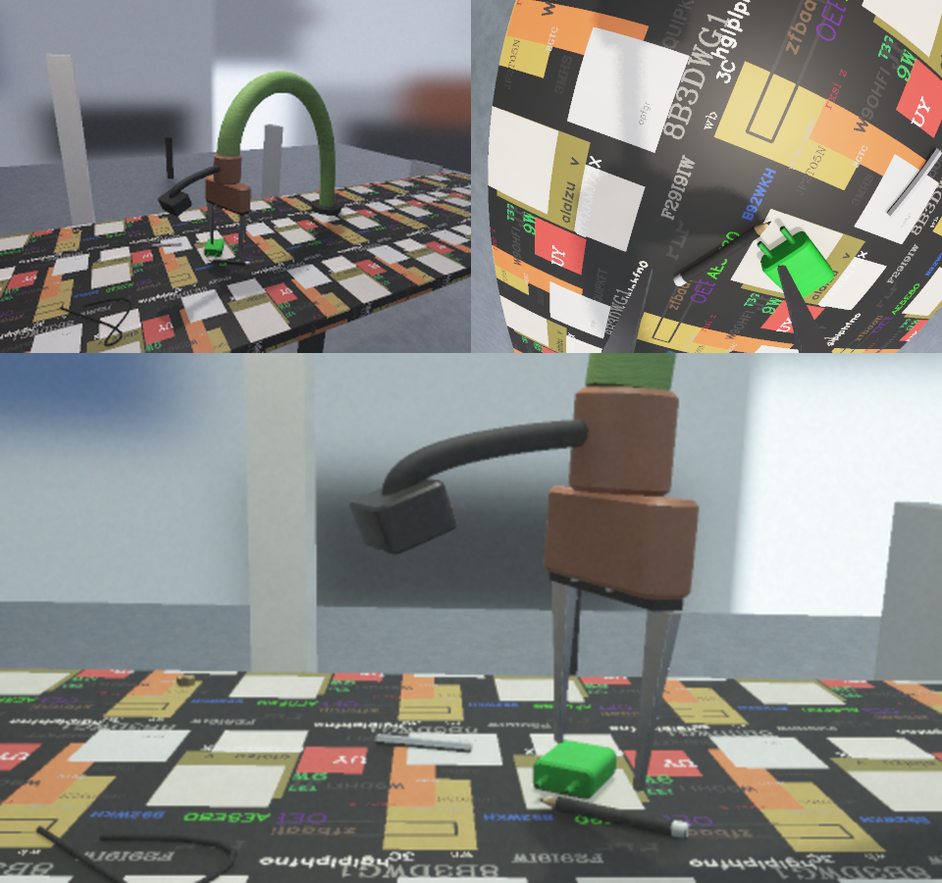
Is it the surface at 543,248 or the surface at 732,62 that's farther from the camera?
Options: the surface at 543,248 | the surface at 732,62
the surface at 543,248

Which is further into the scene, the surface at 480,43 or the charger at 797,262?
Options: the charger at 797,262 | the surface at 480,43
the surface at 480,43

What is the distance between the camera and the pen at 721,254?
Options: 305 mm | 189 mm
189 mm

